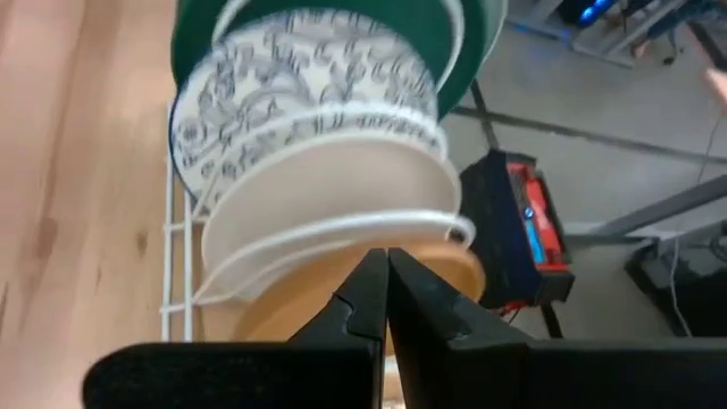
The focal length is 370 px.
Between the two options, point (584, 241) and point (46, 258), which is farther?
point (584, 241)

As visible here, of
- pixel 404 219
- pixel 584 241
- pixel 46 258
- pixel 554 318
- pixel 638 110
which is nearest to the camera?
pixel 404 219

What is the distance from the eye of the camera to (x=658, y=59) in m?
3.285

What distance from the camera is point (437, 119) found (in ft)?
1.087

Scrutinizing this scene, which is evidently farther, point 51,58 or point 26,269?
point 51,58

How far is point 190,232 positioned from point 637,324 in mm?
2037

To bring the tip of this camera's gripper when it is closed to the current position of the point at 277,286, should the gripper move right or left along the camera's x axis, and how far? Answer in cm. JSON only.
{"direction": "left", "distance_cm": 5.7}

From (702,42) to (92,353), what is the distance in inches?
202.92

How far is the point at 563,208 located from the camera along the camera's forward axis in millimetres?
1855

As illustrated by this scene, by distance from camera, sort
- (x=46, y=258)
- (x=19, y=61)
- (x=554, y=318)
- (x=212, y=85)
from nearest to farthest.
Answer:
(x=212, y=85)
(x=46, y=258)
(x=19, y=61)
(x=554, y=318)

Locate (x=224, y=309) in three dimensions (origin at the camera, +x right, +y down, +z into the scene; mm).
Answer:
(-118, 92, 315)

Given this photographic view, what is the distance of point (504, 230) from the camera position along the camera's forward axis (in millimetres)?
1193

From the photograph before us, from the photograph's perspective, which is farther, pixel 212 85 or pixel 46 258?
pixel 46 258

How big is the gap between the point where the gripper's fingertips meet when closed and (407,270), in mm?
22

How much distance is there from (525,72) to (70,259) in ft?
8.417

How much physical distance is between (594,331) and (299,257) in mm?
1783

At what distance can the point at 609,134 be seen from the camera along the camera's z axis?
2.375 m

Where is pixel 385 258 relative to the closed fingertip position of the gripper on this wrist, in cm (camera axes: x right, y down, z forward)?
(-0.5, -0.4, -1.2)

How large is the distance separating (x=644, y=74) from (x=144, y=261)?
3.854 metres

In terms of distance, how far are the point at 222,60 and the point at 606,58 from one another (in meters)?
3.465

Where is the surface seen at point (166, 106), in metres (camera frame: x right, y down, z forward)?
(-0.202, -0.099, 0.380)

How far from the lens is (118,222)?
315 millimetres

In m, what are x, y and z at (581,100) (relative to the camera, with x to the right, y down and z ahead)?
(1.453, -0.675, 2.443)

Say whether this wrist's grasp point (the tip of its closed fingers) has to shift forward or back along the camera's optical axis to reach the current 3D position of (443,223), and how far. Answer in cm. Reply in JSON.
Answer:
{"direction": "forward", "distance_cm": 11.3}

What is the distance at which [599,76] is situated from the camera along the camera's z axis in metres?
2.709

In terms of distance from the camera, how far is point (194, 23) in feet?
0.768

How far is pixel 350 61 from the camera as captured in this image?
0.272 m
